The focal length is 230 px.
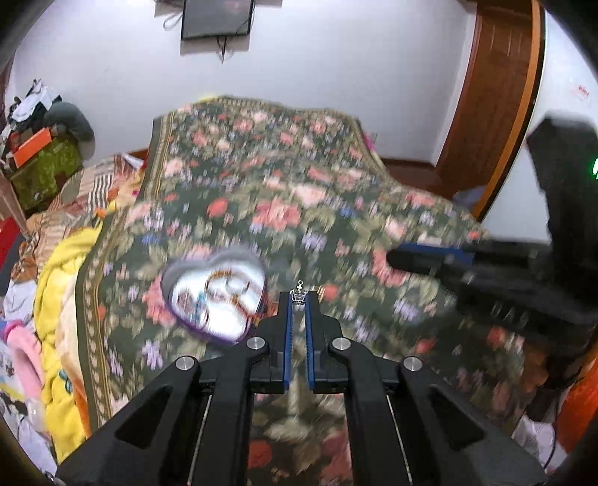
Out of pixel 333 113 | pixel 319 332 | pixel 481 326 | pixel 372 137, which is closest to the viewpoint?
pixel 319 332

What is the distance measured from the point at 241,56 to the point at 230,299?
4.789ft

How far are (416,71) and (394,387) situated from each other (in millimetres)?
2104

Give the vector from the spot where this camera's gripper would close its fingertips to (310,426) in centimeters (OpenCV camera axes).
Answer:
(0.8, 11.0, 0.5)

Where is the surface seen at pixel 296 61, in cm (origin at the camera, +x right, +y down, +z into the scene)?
(-2.2, -114.0, 114.0)

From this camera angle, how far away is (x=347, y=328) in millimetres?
210

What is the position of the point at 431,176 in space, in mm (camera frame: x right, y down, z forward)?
(1315, -647, 1973)

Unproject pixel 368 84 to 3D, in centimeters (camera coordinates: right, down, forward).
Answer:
(50.5, -115.6, 135.8)

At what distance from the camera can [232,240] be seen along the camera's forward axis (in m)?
0.259

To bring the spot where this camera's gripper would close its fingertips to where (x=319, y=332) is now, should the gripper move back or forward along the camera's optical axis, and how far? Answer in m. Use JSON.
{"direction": "back", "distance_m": 0.043}

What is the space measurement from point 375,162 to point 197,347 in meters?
0.793

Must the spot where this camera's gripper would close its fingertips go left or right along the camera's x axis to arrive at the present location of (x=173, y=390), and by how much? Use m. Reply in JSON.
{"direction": "left", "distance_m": 0.038}

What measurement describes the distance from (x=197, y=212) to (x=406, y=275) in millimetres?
279

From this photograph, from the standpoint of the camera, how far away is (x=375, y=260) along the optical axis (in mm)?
282

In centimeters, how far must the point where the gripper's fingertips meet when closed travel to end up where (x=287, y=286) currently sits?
11.1

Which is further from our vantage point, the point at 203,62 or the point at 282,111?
the point at 203,62

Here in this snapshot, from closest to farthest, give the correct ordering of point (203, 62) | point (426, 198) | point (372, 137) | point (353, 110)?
point (426, 198) → point (203, 62) → point (353, 110) → point (372, 137)

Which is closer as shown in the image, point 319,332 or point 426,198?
point 319,332

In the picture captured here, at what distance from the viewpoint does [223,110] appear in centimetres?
64.0

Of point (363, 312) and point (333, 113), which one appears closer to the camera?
point (363, 312)

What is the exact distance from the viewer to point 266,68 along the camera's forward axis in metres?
1.124

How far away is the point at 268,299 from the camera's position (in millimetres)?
228

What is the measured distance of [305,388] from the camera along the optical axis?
0.163m

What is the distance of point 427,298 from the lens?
9.28 inches

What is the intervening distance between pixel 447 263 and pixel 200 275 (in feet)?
0.669

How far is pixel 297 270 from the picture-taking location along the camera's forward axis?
0.822ft

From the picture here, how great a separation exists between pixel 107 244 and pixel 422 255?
14.16 inches
